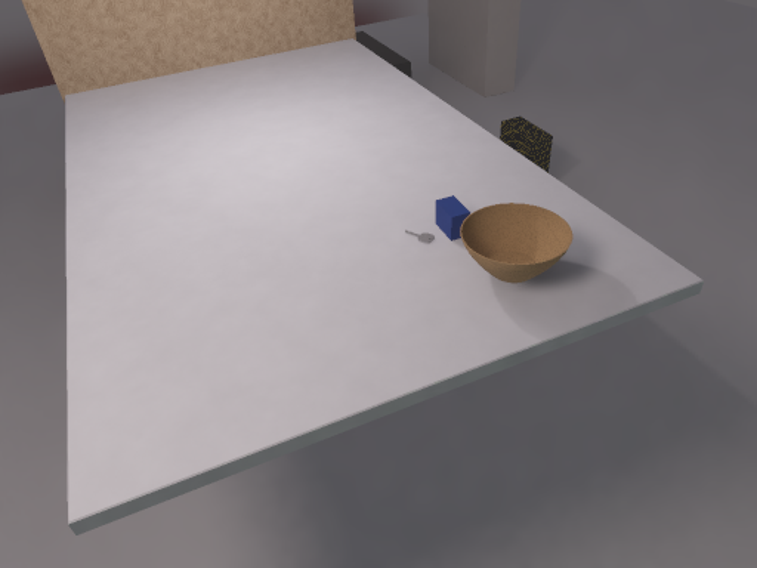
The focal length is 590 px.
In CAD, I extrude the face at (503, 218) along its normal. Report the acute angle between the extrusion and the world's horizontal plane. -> Roughly 29°
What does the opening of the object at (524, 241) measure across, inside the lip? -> Roughly 6.9 inches
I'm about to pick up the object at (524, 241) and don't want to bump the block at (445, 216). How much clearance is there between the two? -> Roughly 1.6 inches
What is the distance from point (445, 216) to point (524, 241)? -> Roughly 5.8 inches
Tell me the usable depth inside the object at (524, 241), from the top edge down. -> Roughly 2.8 inches
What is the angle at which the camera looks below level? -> Roughly 39°
